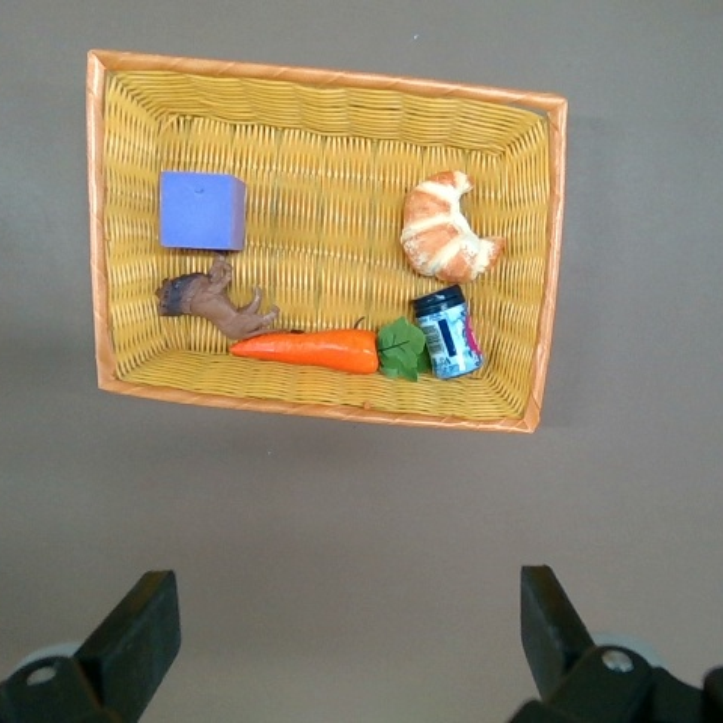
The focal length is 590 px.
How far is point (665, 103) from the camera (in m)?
0.53
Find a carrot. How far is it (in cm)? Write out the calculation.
Location: (345, 350)
Endpoints: (229, 350), (377, 350)
Apparent span = 377 − 229 = 148 px
Actual span ≈ 14.3 cm
Depth = focal length × actual span ÷ apparent span = 590 × 14.3 ÷ 148 = 57.0 cm
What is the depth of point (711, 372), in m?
0.57
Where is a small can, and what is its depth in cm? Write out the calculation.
Location: (442, 315)
Endpoints: (435, 293), (463, 374)
Apparent span = √((463 − 435)² + (374 − 293)²) = 86 px
Actual span ≈ 7.7 cm
Depth = focal length × actual span ÷ apparent span = 590 × 7.7 ÷ 86 = 52.8 cm
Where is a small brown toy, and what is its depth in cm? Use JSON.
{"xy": [195, 294], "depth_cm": 53.2}
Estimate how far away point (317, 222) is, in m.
0.55
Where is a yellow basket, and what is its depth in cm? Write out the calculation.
Location: (329, 146)
Endpoints: (90, 223), (557, 264)
Apparent span = √((557 − 90)² + (264 − 223)²) = 469 px
Actual span ≈ 39.4 cm
Depth = focal length × actual span ÷ apparent span = 590 × 39.4 ÷ 469 = 49.6 cm
